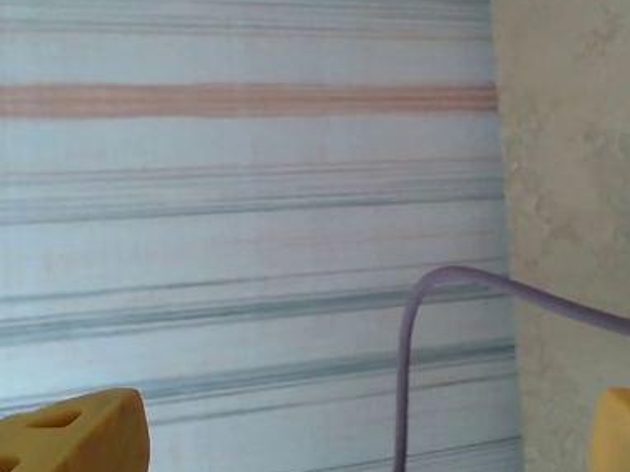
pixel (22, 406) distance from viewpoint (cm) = 65.1
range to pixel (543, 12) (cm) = 60.6
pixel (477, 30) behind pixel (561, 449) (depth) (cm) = 10.0
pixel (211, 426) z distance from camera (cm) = 69.1
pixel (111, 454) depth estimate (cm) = 8.8
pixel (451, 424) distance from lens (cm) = 75.1
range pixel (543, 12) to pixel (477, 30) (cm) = 14.5
